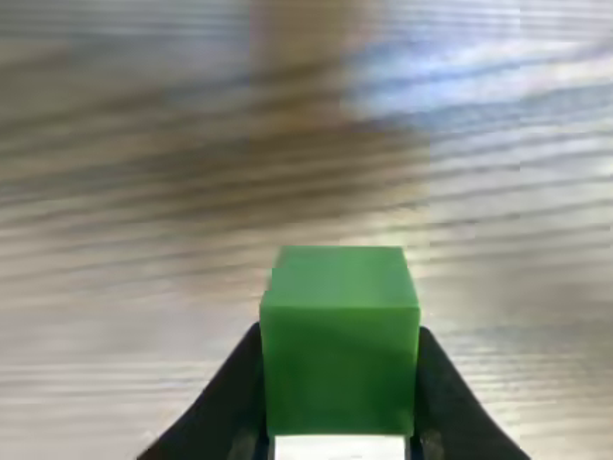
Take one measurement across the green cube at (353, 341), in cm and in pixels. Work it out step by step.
True size ≈ 2.6 cm
Opposite edges: (262, 341), (416, 341)
Size in pixels = 416 - 262 = 154 px
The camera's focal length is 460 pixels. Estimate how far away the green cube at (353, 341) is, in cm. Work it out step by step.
Depth = focal length × true size / size in pixels = 460 × 2.6 / 154 = 7.8 cm
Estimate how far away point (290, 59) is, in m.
0.15
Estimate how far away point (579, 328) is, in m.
0.19
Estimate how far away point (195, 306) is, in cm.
17.8
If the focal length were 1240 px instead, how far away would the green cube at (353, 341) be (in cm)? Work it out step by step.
Depth = focal length × true size / size in pixels = 1240 × 2.6 / 154 = 20.9 cm
